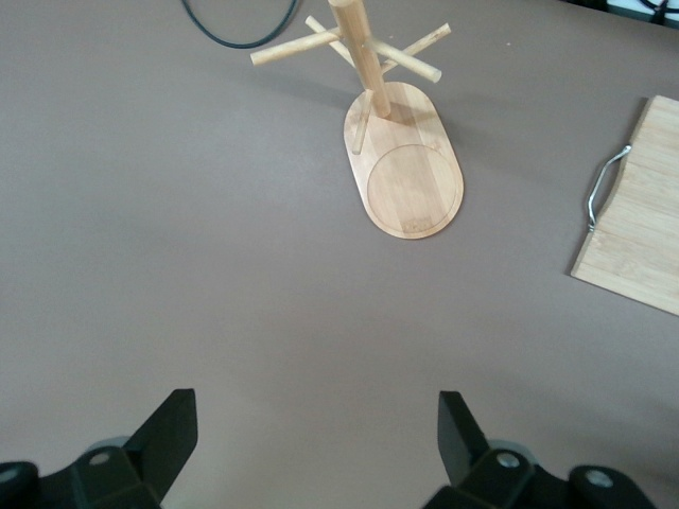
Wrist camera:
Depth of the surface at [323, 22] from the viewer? 58.1 centimetres, roughly.
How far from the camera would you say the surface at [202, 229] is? The surface at [202, 229] sits about 63.3 centimetres away.
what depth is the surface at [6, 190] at Roughly 69.7 centimetres.
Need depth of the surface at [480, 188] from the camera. 55.3 centimetres, roughly.
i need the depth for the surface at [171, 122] That's 63.3 centimetres.
